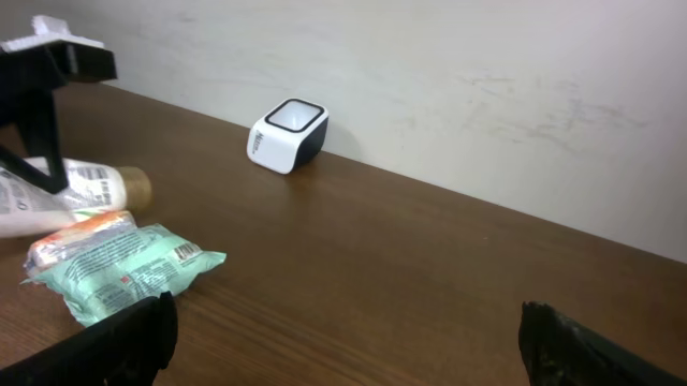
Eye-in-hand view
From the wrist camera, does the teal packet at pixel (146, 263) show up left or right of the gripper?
Left.
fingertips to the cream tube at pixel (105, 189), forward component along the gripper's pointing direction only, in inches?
Around 8.6 inches.
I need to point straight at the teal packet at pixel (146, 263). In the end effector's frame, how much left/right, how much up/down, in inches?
6.2 inches to the left, 3.8 inches down.
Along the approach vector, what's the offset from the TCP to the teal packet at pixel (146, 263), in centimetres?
Around 15.6 centimetres.
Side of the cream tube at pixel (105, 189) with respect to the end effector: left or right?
Left.
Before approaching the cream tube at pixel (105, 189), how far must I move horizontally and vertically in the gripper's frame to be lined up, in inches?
8.6 inches to the left, 2.3 inches down.
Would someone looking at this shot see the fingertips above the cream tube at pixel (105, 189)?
No.
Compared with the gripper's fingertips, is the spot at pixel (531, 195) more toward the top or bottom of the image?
Top.
